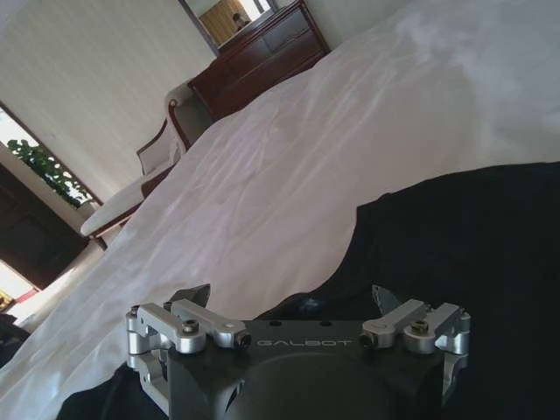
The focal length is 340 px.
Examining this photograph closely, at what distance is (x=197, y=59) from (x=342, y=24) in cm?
139.5

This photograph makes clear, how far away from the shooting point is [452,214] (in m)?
0.274

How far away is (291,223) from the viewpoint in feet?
1.383

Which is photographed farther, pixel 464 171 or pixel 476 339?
pixel 464 171

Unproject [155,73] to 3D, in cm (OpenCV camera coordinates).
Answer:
(-121.6, -139.6, 341.8)

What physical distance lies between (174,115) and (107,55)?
1231 mm

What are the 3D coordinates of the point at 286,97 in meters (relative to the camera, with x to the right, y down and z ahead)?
(0.031, -0.358, 1.071)

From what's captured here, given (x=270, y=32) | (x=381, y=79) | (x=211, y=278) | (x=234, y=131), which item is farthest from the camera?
(x=270, y=32)

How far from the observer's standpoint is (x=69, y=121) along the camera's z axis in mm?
3792

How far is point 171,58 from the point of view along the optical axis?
3.324 m

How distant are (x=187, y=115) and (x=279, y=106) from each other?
7.209ft

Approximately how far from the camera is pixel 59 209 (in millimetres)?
4735

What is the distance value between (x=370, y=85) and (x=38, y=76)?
411.6cm

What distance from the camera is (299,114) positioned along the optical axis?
32.37 inches

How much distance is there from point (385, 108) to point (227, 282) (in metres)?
0.354

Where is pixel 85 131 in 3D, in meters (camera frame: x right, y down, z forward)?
(-2.156, -0.909, 3.837)

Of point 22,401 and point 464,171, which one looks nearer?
point 464,171

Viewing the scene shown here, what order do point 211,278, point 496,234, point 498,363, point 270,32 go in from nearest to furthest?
point 498,363, point 496,234, point 211,278, point 270,32

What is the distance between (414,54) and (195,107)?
274.2cm

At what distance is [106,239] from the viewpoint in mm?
4216

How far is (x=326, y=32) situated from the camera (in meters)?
3.060

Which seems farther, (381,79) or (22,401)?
(381,79)

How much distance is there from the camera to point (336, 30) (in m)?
3.044
